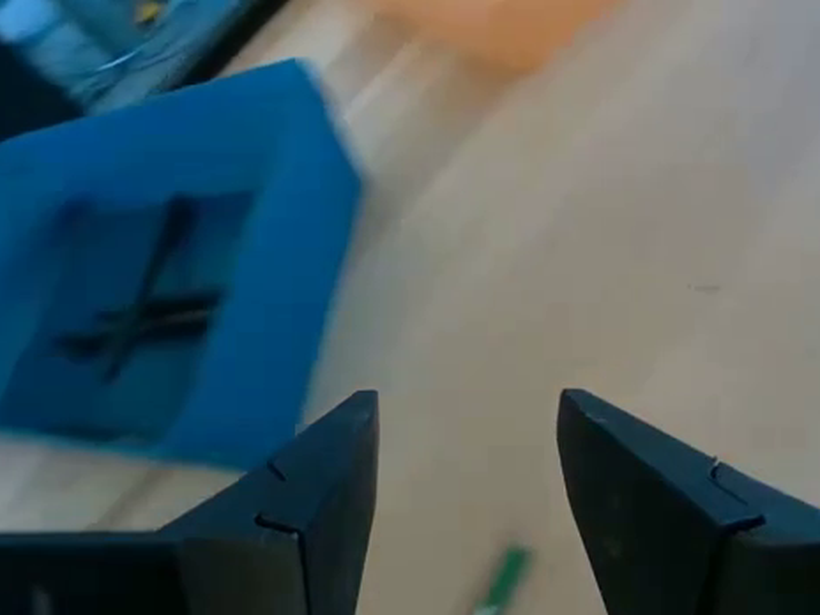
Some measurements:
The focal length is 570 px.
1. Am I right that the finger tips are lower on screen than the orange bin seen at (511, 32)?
Yes.
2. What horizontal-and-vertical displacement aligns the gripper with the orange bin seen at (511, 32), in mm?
Right: 36mm and up: 94mm.
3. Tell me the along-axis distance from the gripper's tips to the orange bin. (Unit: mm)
210mm.
